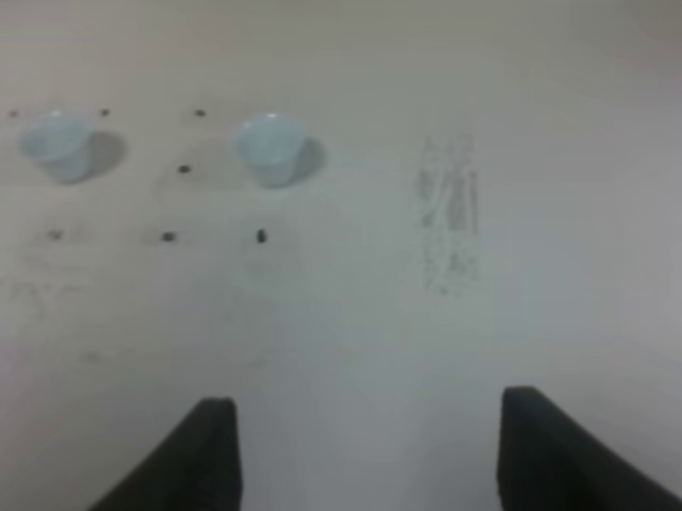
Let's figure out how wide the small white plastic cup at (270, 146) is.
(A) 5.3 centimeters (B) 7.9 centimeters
(A) 5.3 centimeters
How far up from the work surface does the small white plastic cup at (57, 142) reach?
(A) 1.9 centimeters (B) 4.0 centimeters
(B) 4.0 centimeters
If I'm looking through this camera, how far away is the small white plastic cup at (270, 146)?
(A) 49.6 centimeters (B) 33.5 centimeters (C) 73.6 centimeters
(A) 49.6 centimeters
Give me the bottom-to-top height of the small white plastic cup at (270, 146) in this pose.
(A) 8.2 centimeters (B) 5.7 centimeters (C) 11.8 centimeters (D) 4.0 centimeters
(D) 4.0 centimeters
